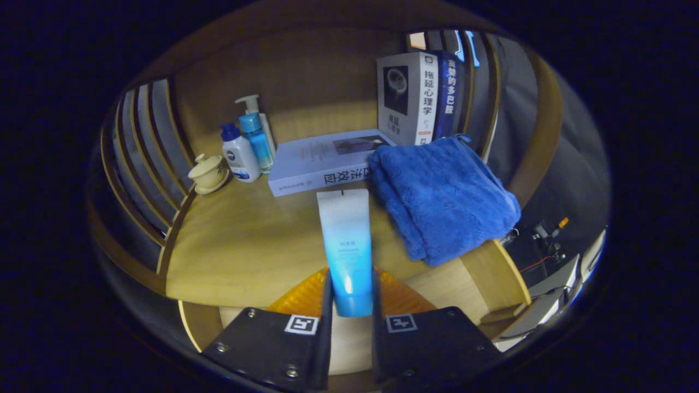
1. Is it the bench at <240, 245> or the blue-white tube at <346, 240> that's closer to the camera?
The blue-white tube
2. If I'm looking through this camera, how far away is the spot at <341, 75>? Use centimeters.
~27.3 centimetres
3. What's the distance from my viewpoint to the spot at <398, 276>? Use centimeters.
~16.7 centimetres
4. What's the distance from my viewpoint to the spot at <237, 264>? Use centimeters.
~17.6 centimetres
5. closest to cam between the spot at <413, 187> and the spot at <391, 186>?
The spot at <413, 187>
